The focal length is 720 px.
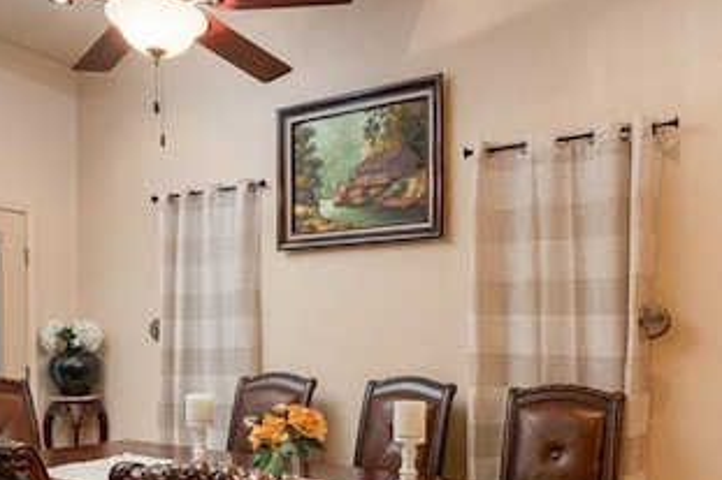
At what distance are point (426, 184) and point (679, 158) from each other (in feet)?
3.55

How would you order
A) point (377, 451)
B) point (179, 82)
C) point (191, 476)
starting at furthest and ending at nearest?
point (179, 82) > point (377, 451) > point (191, 476)

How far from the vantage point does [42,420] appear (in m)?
4.30

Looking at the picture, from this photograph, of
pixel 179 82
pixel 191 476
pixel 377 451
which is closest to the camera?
pixel 191 476

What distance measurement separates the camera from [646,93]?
9.71 ft

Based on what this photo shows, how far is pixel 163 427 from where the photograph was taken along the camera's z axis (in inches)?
156

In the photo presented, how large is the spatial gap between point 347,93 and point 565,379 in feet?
5.71

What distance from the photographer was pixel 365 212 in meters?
3.56

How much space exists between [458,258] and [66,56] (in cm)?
286

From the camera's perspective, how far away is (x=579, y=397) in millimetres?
2550

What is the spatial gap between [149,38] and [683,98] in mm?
1977

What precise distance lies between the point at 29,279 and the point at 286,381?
197 centimetres

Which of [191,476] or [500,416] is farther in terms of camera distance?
[500,416]

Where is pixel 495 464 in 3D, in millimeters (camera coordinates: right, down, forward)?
(578, 967, 2983)

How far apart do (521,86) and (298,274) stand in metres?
1.42

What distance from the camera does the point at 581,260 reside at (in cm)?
295

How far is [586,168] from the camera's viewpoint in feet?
9.77

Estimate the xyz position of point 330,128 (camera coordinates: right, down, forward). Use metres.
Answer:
(-0.15, -0.53, 3.70)

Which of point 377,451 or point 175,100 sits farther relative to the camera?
point 175,100

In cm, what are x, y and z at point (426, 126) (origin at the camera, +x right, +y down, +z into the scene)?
(30, -51, 343)

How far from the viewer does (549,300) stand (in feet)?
9.82

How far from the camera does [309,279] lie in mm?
3715

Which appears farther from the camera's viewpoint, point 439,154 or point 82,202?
point 82,202
